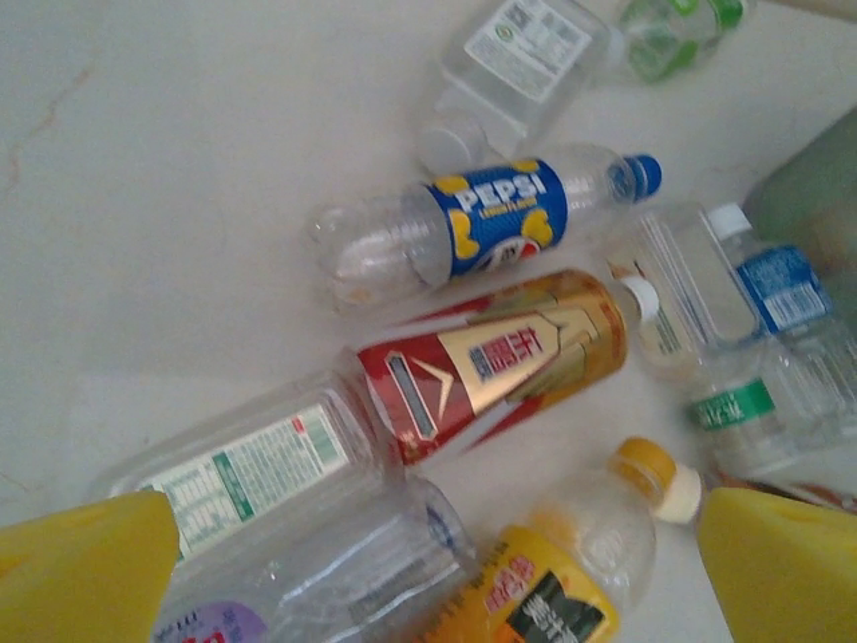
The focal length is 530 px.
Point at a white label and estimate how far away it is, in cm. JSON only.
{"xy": [230, 485], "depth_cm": 19.4}
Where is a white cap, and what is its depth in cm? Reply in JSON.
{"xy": [450, 139], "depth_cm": 30.4}
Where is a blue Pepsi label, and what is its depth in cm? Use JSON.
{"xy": [506, 210], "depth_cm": 27.7}
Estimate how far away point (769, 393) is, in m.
0.30
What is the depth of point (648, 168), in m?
0.34
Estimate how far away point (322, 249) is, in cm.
25.7
